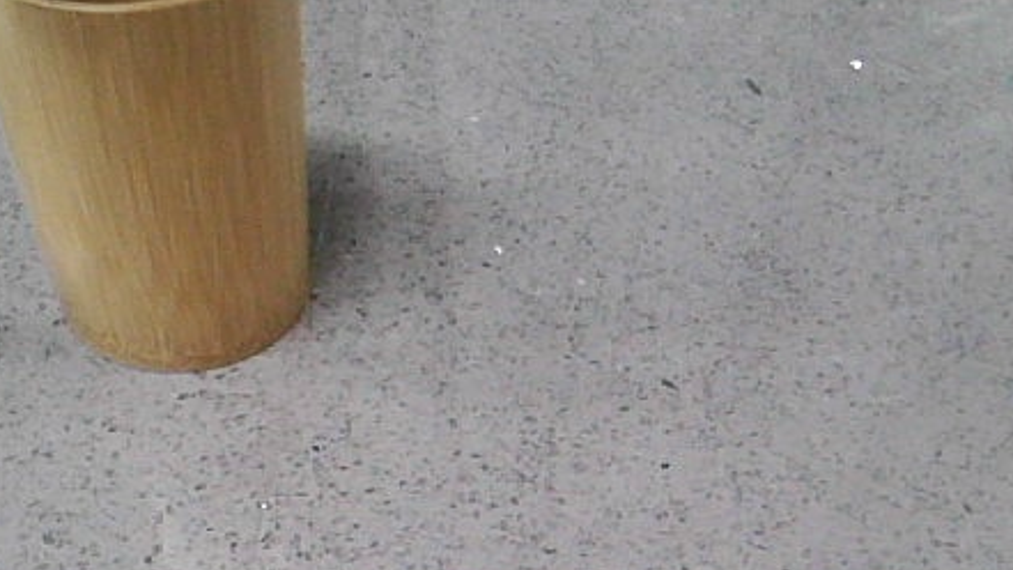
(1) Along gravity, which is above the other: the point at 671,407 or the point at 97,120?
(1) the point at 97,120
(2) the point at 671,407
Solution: 1
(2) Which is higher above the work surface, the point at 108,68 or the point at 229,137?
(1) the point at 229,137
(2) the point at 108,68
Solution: 2
